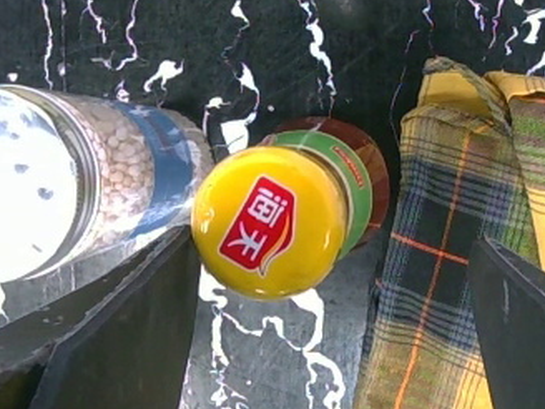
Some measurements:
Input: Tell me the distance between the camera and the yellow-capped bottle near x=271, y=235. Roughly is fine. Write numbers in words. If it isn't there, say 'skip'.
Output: One hundred thirty-seven millimetres.
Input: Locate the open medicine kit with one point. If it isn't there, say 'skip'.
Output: skip
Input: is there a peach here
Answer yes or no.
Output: No.
